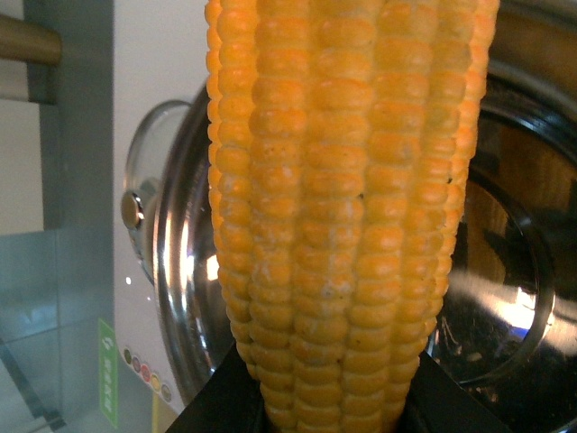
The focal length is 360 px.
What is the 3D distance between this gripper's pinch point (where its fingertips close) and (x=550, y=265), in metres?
0.112

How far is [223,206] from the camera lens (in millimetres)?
61

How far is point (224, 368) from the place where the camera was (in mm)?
68

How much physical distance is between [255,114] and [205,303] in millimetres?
170

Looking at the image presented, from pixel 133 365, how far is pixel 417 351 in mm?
591

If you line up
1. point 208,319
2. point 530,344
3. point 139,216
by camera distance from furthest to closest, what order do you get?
point 139,216 > point 208,319 > point 530,344

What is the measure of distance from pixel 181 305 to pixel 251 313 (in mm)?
157

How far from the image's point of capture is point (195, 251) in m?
0.204

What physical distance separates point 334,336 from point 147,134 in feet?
1.354

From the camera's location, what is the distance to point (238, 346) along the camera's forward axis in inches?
2.62

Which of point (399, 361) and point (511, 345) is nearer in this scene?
point (399, 361)

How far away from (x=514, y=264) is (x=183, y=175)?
16.6 cm

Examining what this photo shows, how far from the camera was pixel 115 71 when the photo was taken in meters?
0.441

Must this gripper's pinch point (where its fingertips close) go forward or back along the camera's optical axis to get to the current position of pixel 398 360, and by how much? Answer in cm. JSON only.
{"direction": "back", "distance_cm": 4.0}

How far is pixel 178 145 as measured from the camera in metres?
0.190

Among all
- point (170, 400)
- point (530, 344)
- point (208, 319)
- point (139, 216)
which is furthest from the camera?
point (170, 400)

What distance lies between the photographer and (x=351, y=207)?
0.177ft

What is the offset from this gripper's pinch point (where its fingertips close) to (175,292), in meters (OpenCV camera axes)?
(-0.072, 0.018, 0.103)

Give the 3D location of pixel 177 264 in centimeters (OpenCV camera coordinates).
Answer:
(-6.3, 2.5, 20.3)

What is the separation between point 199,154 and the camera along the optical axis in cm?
18.8

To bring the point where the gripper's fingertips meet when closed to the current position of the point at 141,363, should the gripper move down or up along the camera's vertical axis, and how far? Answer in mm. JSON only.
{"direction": "down", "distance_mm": 192}

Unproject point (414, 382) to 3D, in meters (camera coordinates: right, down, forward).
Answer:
(0.023, 0.030, 0.066)

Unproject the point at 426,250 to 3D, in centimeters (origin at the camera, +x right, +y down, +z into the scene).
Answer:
(2.2, 0.5, 5.8)

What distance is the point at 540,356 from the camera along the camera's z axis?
152mm

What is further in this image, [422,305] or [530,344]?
[530,344]

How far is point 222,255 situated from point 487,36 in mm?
55
